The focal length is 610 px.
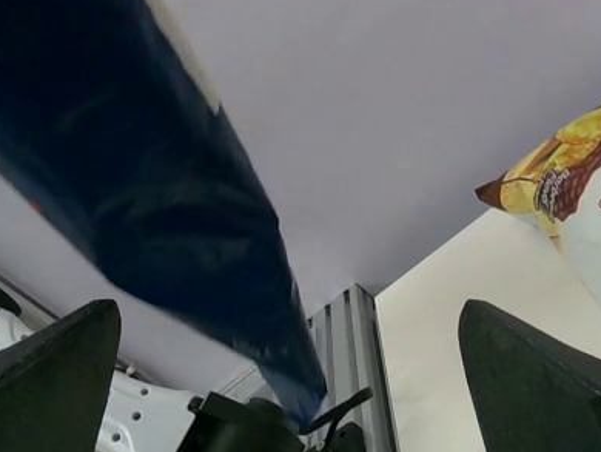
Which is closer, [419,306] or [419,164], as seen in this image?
[419,306]

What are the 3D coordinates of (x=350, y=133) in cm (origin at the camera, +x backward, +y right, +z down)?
(-61.7, 5.1, -9.4)

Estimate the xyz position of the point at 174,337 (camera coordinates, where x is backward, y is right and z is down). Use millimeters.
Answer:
(-737, -154, 136)

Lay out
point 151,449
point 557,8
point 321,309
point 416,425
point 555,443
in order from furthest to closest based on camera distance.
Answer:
point 321,309, point 557,8, point 416,425, point 151,449, point 555,443

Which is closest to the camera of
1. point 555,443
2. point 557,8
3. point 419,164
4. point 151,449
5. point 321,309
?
point 555,443

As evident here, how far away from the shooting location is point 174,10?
0.56m

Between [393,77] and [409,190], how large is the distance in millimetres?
122

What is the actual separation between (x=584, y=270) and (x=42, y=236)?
1.845 ft

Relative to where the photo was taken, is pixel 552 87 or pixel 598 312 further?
pixel 552 87

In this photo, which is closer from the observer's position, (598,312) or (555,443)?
(555,443)

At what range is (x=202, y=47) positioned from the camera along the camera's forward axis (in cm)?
58.0

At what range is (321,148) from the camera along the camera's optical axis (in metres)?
0.63

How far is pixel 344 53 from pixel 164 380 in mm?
464

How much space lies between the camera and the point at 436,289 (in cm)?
57.7

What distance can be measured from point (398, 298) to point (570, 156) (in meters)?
0.26

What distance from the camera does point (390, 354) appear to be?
22.02 inches

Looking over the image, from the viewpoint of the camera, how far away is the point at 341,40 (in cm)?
57.6

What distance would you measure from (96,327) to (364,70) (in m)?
0.50

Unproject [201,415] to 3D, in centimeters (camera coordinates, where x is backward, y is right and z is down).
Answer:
(-39.1, -6.5, 12.4)

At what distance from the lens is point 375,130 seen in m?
0.62

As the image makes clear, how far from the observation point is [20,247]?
2.265 ft

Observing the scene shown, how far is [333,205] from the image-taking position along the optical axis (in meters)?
0.66

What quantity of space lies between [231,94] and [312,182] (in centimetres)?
12.4
